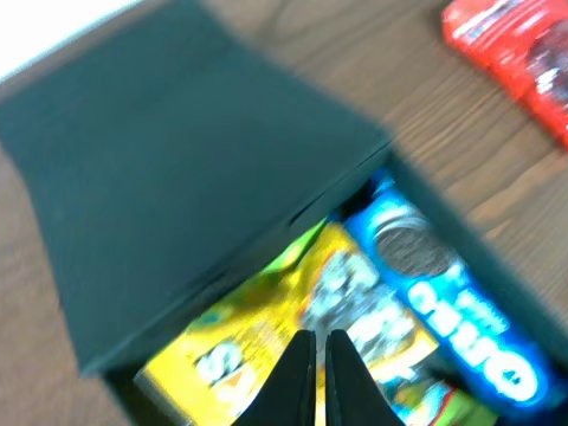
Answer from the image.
Judge whether the surface at <281, 163> lies more than 10 cm away from the camera. Answer: yes
Check whether the surface at <187, 326> lies at a greater depth than the surface at <97, 115>. Answer: no
camera to the surface at <560, 57> longer than camera to the surface at <301, 142>? Answer: yes
how about the surface at <356, 269>, is it farther than 13 cm from the camera Answer: yes
i need the depth for the surface at <130, 256>
Report lengths in centimetres. Answer: approx. 22.2 cm
What's the length of the vector from the surface at <130, 256> to the surface at <560, 57> (centimetres)? Answer: approx. 34.5 cm
